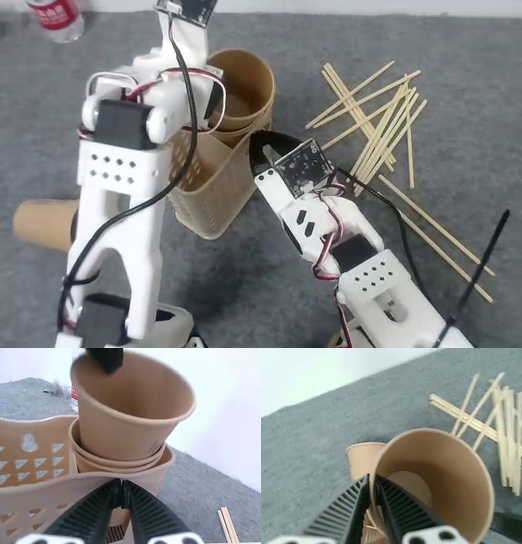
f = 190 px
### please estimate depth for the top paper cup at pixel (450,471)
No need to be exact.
16 cm.

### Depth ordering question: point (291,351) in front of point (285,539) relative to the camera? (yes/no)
No.

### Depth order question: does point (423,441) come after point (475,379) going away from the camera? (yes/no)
No.

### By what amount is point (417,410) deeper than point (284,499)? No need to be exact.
5 cm.

